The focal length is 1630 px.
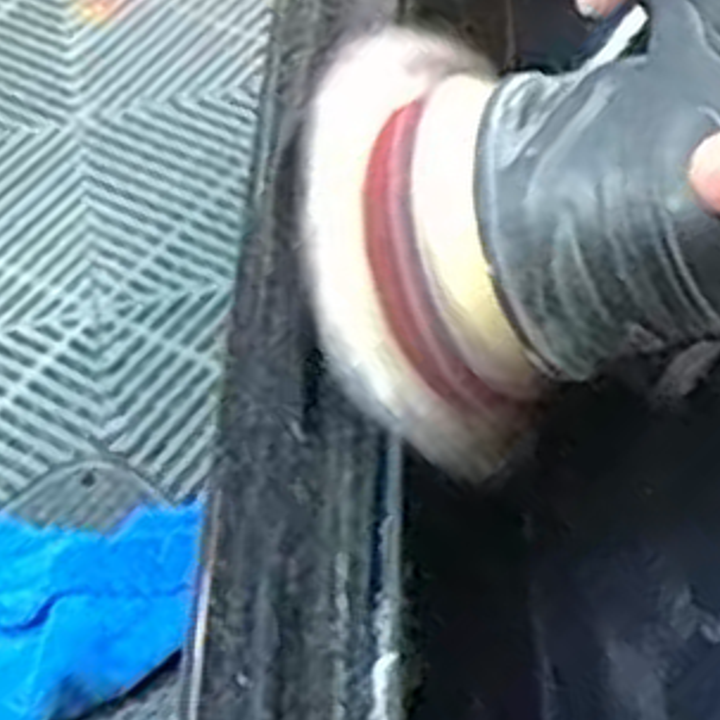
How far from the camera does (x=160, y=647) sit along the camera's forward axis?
2.853ft

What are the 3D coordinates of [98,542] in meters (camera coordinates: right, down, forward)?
(-0.136, 0.095, 0.888)

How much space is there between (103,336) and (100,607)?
23.1 centimetres

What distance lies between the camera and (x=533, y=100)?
1.238 ft

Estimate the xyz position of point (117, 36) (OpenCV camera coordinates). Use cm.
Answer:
(-18.2, -24.3, 123.2)

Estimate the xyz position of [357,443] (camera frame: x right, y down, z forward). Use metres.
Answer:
(0.000, 0.020, 0.395)

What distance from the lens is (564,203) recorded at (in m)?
0.362

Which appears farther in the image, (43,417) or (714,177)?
(43,417)

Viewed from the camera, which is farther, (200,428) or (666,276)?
(200,428)

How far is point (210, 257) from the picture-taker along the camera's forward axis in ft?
3.551

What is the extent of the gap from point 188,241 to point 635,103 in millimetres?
754

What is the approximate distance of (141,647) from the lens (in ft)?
2.841

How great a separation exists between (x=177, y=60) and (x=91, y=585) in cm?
47.8

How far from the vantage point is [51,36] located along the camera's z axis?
124.1 cm

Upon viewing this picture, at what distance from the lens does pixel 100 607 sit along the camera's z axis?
86.7 cm

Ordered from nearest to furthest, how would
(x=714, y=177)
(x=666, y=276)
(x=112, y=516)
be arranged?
(x=714, y=177) < (x=666, y=276) < (x=112, y=516)

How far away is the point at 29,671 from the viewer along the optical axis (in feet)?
2.800

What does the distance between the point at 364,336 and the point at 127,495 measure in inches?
22.34

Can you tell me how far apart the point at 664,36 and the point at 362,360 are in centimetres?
10.3

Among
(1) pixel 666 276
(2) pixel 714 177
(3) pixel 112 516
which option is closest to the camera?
(2) pixel 714 177

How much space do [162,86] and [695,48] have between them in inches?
34.65

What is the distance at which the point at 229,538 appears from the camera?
14.04 inches
